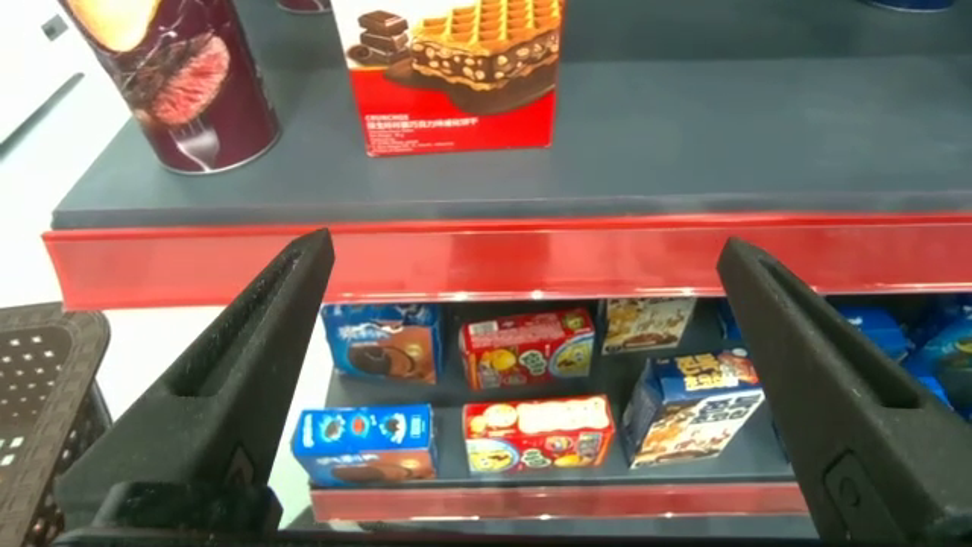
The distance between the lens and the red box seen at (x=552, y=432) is 0.487 m.
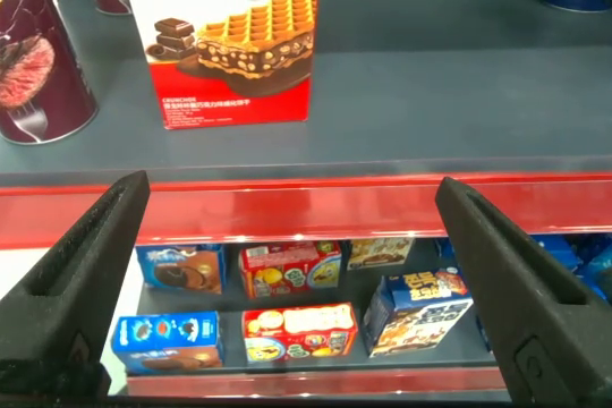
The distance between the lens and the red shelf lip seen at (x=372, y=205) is 0.229 m.
